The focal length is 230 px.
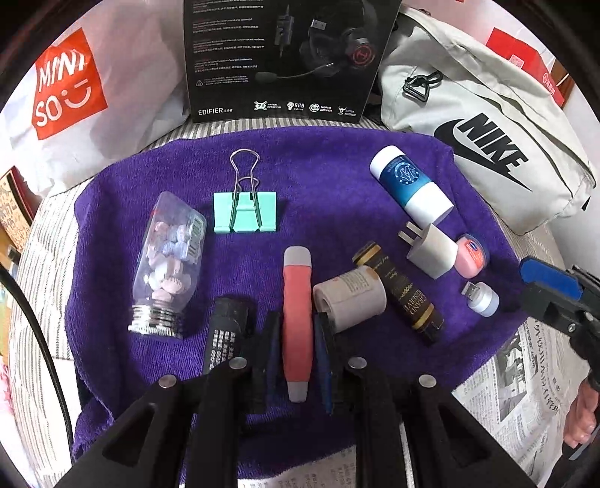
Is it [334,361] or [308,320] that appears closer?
[334,361]

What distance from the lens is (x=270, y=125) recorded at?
0.228m

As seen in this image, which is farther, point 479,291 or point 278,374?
point 479,291

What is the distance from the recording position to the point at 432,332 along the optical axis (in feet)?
0.408

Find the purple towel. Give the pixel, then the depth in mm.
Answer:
(330,176), 184 mm

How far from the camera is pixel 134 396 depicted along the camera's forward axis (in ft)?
0.289

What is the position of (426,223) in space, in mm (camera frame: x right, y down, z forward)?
(101, -28, 156)

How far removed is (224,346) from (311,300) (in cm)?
5.3

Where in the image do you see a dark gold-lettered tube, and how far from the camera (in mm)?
[405, 296], 133 mm

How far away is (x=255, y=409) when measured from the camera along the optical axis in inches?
2.56

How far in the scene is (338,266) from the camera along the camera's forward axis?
0.148 meters

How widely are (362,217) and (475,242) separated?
0.105m

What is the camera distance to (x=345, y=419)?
103 millimetres

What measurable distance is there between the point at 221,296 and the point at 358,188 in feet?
0.453

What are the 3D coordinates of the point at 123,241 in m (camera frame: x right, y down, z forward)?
(-0.122, -0.013, 0.129)

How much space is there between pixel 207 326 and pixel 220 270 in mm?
35

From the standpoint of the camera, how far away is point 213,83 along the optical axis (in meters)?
0.176

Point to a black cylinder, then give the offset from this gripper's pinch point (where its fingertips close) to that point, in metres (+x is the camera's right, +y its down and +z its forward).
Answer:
[225,330], offset (-0.036, 0.001, -0.020)

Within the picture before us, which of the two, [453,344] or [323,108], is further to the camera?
[323,108]

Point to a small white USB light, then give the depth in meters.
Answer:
[483, 296], 0.129 meters

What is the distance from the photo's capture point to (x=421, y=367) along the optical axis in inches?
4.76

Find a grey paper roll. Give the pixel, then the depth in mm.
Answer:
(352, 296), 113 mm

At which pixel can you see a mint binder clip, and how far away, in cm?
(245, 216), 14.5 cm
